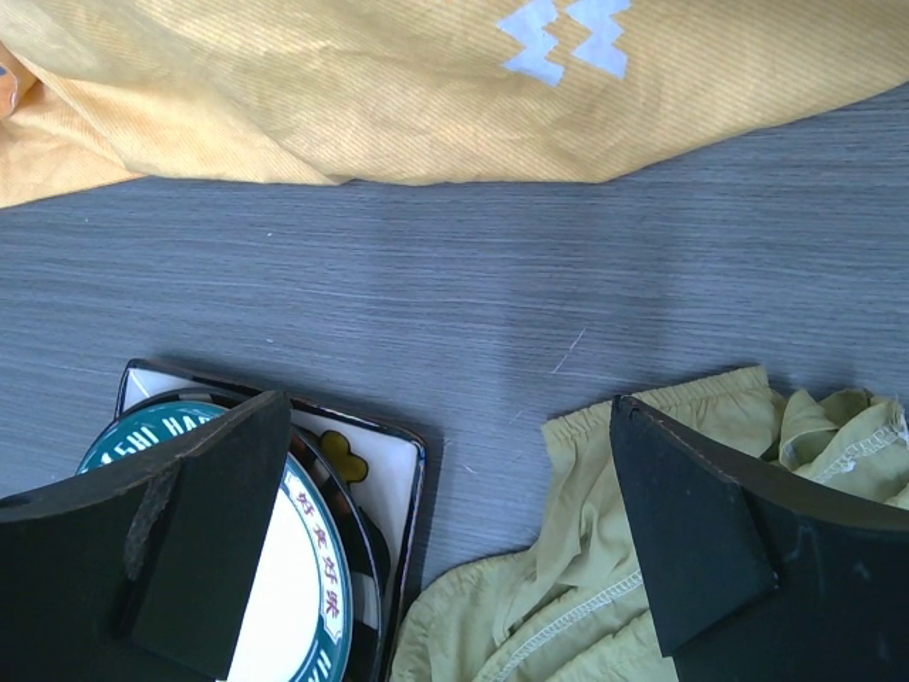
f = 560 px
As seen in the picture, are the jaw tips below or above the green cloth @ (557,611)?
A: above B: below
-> A
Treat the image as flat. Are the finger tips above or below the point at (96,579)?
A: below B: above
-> B
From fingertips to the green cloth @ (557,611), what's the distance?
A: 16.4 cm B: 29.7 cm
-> A
